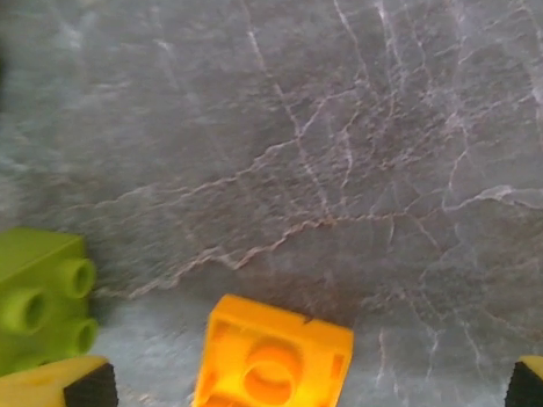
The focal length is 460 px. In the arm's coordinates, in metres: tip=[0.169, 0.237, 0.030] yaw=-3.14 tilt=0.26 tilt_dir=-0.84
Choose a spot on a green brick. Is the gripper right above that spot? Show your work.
Green brick: pixel (9, 309)
Going straight down, the gripper lands at: (316, 358)
Gap right in the picture: about -0.058 m
Gap up in the picture: about 0.016 m
Picture right, in the arm's axes = (cos(yaw), sin(yaw)) = (cos(-3.14), sin(-3.14)) = (-1.000, -0.002)
Picture up, in the arm's axes = (-sin(yaw), cos(yaw)) = (0.002, -1.000)
Move = gap right * picture right + gap up * picture up = -0.058 * (-1.000, -0.002) + 0.016 * (0.002, -1.000) = (0.058, -0.016) m
Goal = tip + move = (0.169, 0.237) + (0.058, -0.016) = (0.227, 0.221) m
Distance to move = sqrt(0.058^2 + (-0.016)^2) = 0.060 m
Lined up (within 0.02 m)? 0.060 >= 0.02, so no
